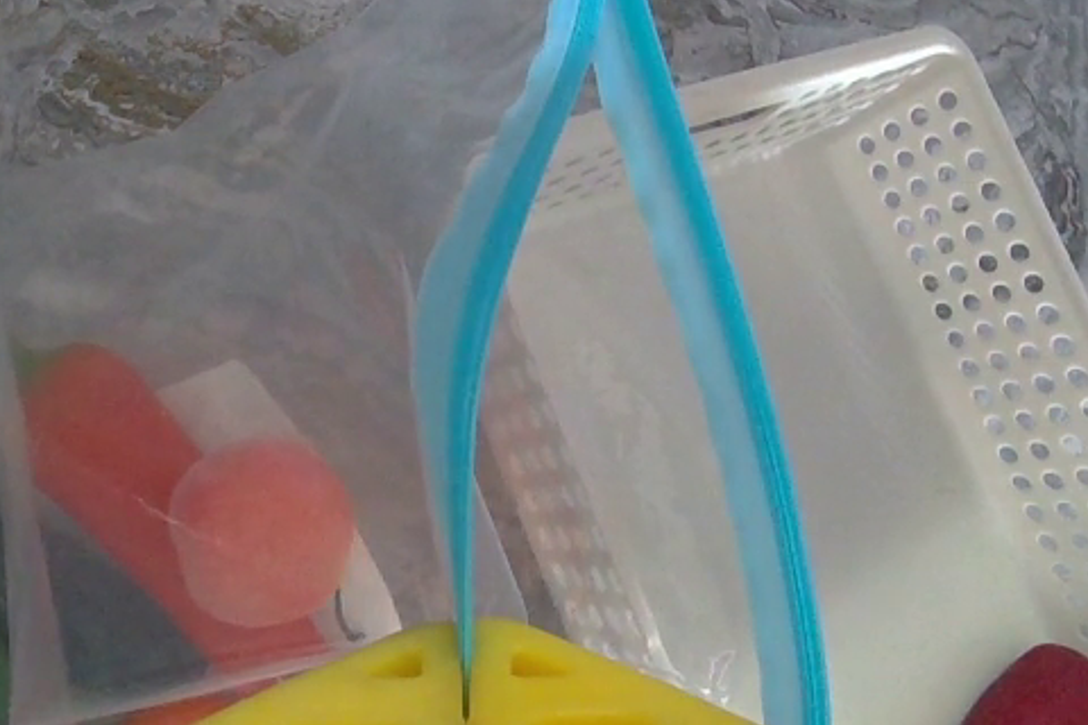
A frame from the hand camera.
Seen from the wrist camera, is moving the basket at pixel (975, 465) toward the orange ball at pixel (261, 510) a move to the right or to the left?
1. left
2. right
1

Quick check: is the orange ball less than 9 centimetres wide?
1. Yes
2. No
1

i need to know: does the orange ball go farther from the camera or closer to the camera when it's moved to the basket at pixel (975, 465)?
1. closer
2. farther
2

